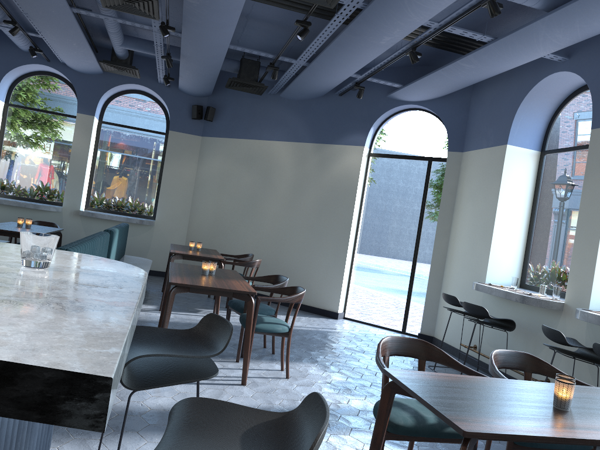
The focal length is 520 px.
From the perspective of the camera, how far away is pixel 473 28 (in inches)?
237

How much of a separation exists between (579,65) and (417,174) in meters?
2.81

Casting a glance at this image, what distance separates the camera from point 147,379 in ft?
5.71

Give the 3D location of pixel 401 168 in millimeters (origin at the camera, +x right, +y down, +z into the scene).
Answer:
(1525, -853, 7839)

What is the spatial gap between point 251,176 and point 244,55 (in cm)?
199

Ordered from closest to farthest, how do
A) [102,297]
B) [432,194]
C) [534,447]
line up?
[102,297]
[534,447]
[432,194]

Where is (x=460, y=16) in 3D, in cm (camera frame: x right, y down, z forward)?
(147, -191, 476)

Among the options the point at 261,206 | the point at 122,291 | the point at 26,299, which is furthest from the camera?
the point at 261,206

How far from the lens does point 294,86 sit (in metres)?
7.97

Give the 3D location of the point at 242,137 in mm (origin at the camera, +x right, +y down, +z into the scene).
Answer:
(-1018, -1534, 9161)

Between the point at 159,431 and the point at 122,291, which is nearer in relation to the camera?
the point at 122,291

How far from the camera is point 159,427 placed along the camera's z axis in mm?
3166

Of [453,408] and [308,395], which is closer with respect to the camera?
[308,395]

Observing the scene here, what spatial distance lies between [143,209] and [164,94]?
2.19 metres

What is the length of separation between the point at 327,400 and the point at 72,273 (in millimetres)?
2980

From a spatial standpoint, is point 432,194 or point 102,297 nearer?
point 102,297

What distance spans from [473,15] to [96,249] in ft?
15.1

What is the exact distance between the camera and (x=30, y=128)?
9405mm

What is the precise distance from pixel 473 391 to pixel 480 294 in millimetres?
4287

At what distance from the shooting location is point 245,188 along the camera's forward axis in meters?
9.04

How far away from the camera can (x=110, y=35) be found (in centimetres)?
737

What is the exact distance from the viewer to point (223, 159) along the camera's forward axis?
934 cm

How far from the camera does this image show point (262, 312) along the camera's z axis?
5.10m
